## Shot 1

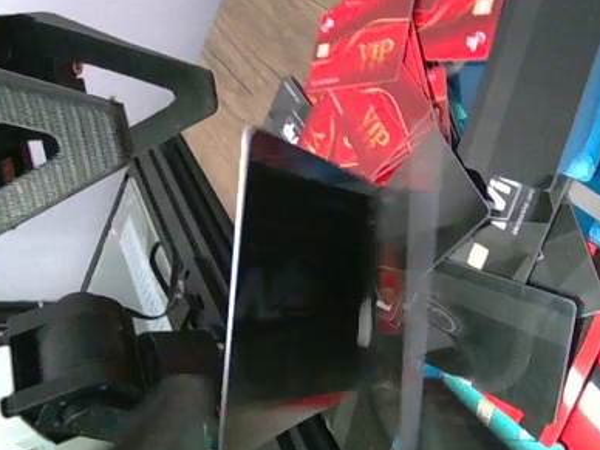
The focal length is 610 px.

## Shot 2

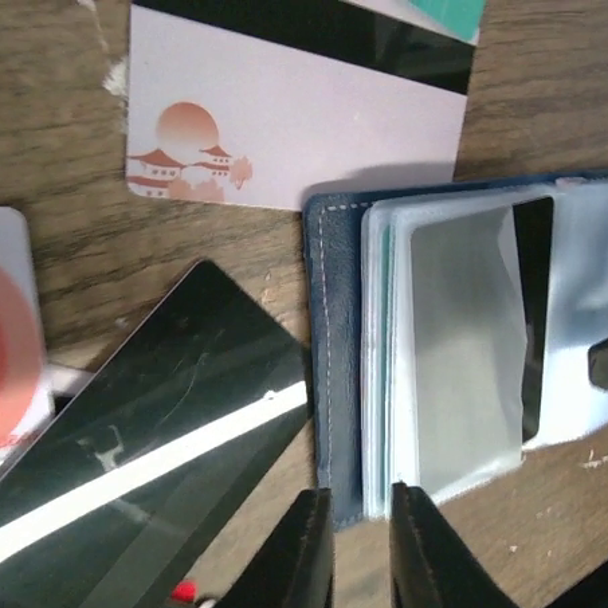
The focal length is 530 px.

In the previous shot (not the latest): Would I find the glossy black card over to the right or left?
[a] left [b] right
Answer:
[b]
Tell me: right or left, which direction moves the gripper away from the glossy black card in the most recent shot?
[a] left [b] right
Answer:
[b]
